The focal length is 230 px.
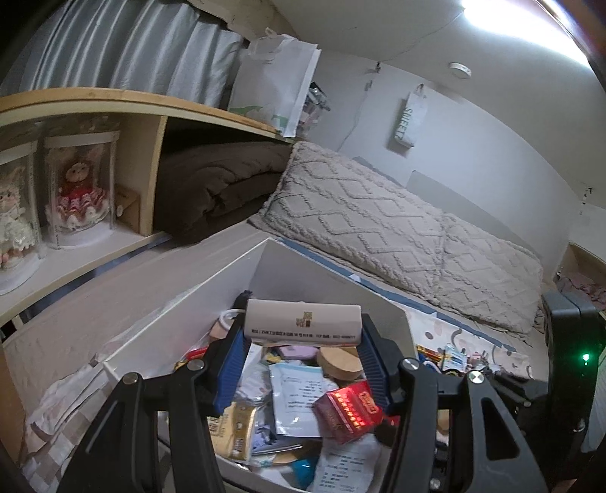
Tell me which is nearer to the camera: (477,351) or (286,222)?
(477,351)

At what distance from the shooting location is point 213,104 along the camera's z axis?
0.70 m

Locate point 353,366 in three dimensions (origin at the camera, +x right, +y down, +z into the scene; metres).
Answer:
(0.069, 0.136, 0.272)

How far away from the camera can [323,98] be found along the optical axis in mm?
788

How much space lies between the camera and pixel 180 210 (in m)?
0.41

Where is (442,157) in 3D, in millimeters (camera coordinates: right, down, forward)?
(770, -557, 998)

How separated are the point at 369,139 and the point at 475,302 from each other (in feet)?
3.10

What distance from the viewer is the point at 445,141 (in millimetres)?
958

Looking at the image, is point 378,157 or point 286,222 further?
point 378,157

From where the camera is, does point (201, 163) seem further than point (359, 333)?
Yes

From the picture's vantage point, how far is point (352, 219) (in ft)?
2.37

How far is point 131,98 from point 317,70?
3.967 ft

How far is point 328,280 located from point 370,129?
1.07m

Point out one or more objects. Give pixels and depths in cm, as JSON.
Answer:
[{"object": "white box", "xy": [302, 323], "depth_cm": 10.2}]

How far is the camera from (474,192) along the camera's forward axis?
3.285 feet

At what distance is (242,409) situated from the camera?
0.526 ft

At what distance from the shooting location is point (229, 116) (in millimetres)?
461

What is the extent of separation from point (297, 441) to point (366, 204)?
702 mm
